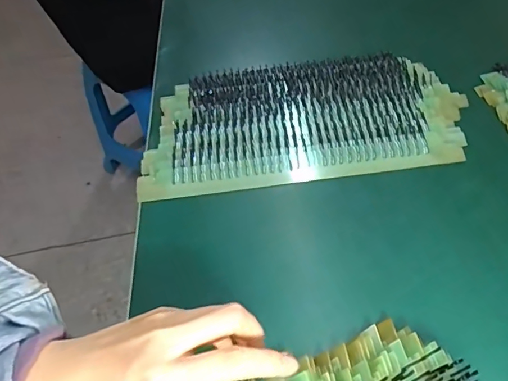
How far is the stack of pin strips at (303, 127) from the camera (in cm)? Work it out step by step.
Opposite edges: (143, 153), (460, 111)
Physical size: about 35.0 cm
Size in pixels = sqrt((460 - 143)^2 + (153 - 111)^2) = 320 px
Focal length: about 440 px
Distance = focal length * physical size / size in pixels = 440 * 35.0 / 320 = 48.1 cm
